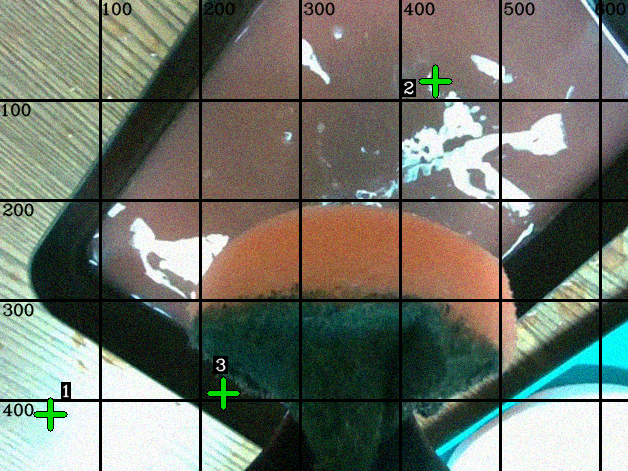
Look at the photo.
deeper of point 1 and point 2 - Point 1.
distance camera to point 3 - 23.4 centimeters.
